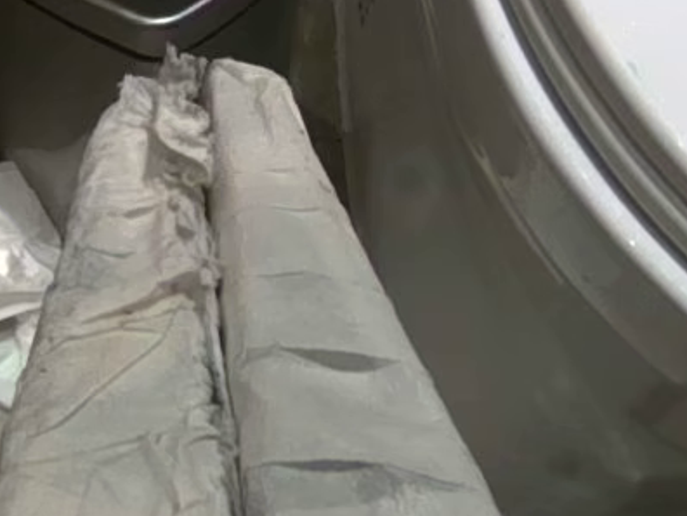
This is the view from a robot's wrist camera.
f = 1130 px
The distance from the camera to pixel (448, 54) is 52.0 cm.
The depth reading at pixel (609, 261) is 44.9 cm.
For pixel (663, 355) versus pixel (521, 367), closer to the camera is pixel (663, 355).
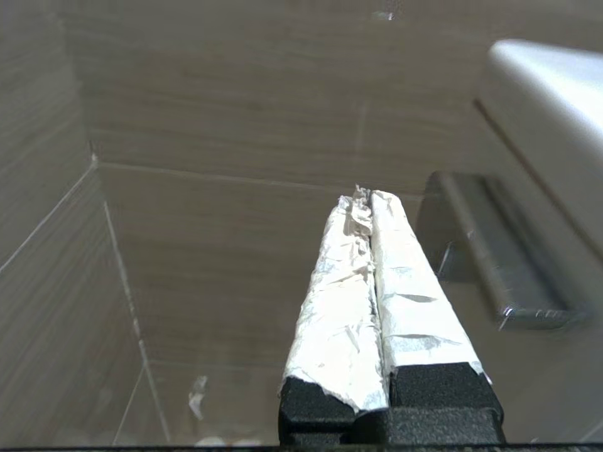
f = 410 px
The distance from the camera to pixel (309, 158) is 38.0 cm.
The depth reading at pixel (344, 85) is 34.3 cm.
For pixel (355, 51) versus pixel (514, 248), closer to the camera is pixel (514, 248).
